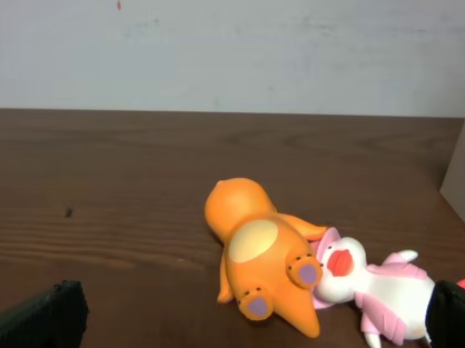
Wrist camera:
Q1. what's the forward distance to the orange toy at (271, 271) from the fingertips along the gripper's pointing direction
A1. 11.9 centimeters

Q2. Determine the left-right offset of the orange toy at (271, 271) from the fingertips.
A2. 1.4 centimeters to the right

Q3. is the white duck toy at (389, 288) on the gripper's right side
A3. yes

Q4. How far does the white duck toy at (389, 288) lie from the point of view of this shot?
A4. 25.6 centimeters

